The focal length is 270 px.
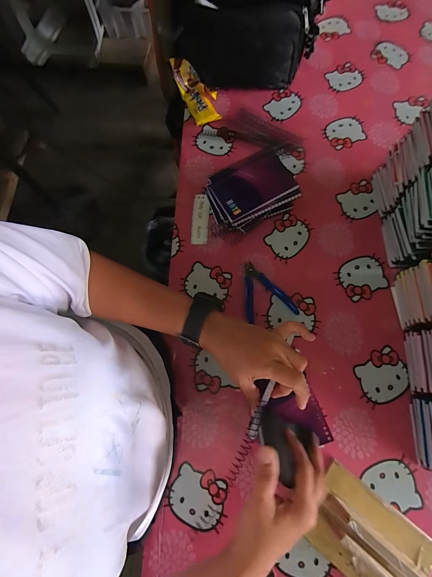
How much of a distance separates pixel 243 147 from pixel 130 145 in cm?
130.9

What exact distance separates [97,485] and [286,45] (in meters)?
0.750

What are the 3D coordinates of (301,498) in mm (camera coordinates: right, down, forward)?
(85, 209, 271)

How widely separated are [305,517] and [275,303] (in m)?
0.284

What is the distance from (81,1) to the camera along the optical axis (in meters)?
1.433

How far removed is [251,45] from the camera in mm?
539

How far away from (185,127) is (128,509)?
64.3 cm

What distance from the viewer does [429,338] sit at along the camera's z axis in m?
0.389

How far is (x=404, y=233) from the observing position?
1.420 feet

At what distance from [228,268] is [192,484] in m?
0.340

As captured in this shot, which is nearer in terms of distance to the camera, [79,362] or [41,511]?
[41,511]

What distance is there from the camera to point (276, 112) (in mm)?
587

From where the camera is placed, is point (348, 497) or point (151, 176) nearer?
point (348, 497)

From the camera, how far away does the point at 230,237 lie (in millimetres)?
502

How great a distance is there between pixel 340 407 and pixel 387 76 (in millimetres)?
714

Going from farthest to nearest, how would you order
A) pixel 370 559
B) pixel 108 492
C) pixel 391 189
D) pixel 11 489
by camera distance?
pixel 391 189 > pixel 370 559 > pixel 108 492 > pixel 11 489

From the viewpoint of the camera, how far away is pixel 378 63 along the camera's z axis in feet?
2.047

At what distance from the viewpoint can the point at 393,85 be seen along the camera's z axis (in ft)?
1.969

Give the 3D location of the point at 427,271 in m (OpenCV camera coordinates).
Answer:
(0.312, -0.025, 0.402)

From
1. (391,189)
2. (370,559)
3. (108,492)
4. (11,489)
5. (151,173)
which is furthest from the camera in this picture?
(151,173)

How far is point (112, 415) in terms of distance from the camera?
22.5 centimetres

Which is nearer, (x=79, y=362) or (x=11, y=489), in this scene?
(x=11, y=489)

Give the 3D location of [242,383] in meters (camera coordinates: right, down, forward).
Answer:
(0.031, 0.111, 0.319)
